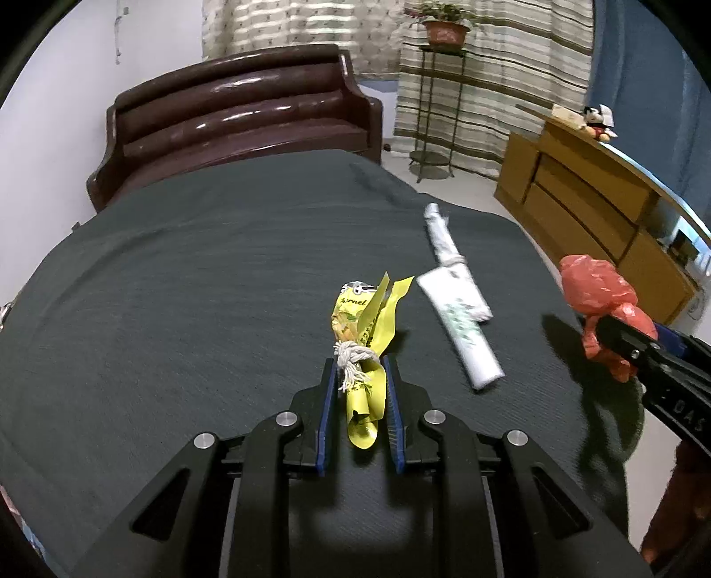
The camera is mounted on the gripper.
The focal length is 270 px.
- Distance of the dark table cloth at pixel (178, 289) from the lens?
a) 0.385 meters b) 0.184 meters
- b
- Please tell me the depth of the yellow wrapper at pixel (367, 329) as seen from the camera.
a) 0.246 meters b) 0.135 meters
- b
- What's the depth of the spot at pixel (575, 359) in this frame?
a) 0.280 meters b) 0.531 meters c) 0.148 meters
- c
